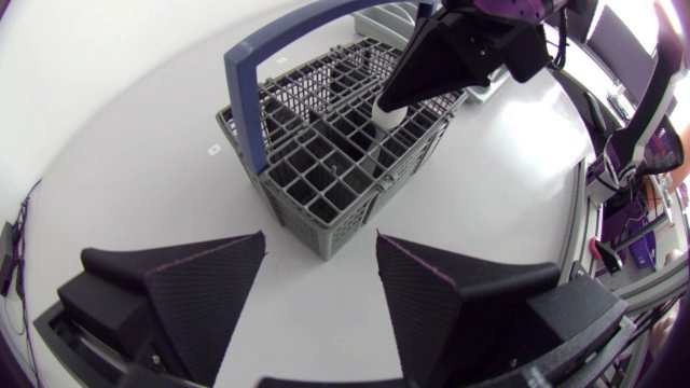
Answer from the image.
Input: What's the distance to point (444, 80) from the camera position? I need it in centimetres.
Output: 13
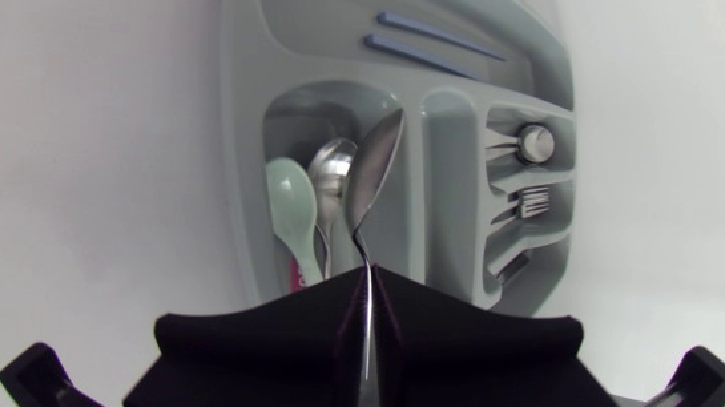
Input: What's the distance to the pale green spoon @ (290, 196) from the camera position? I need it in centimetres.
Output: 12
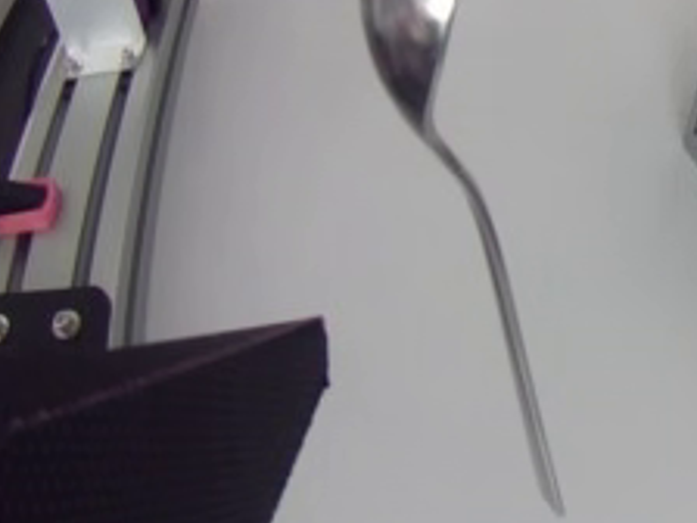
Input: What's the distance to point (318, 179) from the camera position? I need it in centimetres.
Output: 39
